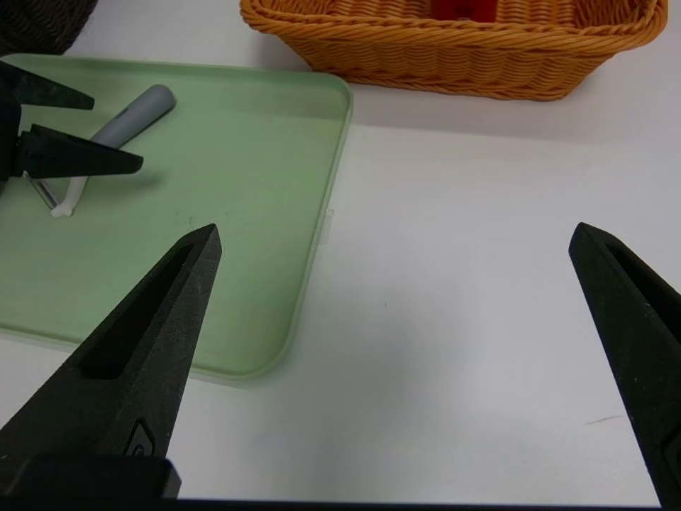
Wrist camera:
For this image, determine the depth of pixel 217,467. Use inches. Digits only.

11.2

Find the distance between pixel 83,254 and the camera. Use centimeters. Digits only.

36.7

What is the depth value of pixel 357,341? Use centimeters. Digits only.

30.9

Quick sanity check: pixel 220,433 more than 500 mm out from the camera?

no

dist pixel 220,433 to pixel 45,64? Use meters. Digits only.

0.414

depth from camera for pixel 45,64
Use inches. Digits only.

18.4

